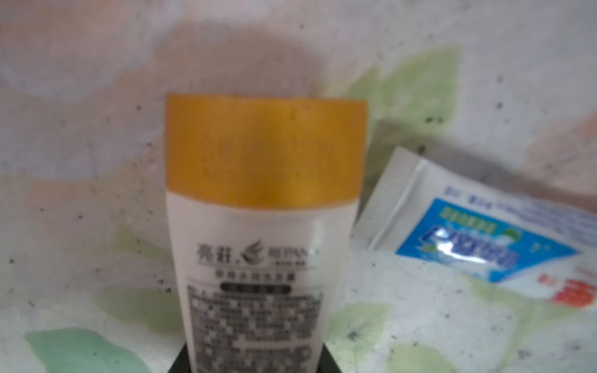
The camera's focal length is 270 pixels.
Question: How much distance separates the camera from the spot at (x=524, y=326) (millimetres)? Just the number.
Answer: 108

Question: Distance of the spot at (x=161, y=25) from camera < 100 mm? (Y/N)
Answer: Y

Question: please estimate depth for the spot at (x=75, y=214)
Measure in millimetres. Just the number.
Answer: 69

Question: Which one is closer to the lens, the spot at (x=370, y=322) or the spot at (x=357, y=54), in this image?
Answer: spot at (x=357, y=54)

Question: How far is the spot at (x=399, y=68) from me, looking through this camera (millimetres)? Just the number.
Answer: 71

